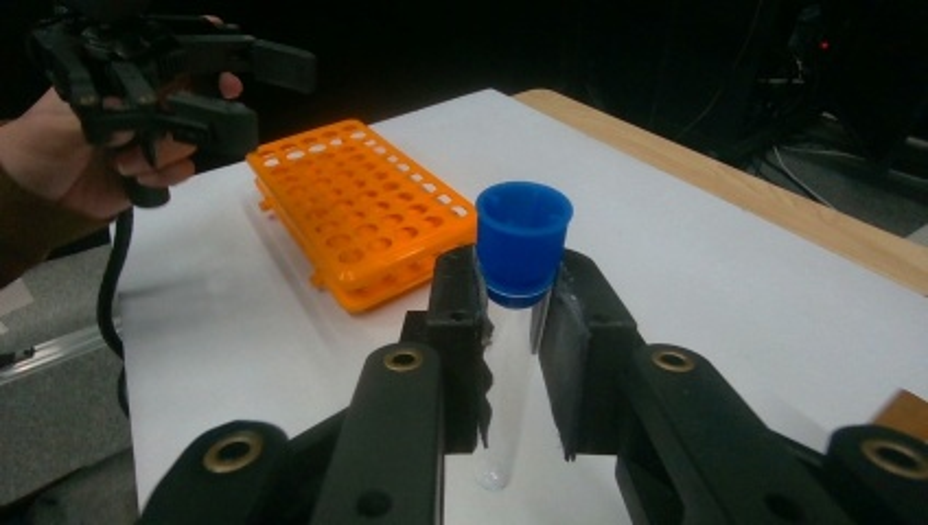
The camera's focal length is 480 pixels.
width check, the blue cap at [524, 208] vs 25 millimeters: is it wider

no

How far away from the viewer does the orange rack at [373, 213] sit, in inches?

14.9 inches

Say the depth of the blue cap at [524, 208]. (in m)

0.085 meters

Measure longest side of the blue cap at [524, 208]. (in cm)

2.2 centimeters

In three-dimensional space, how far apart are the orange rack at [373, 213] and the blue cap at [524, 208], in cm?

30.5 centimeters

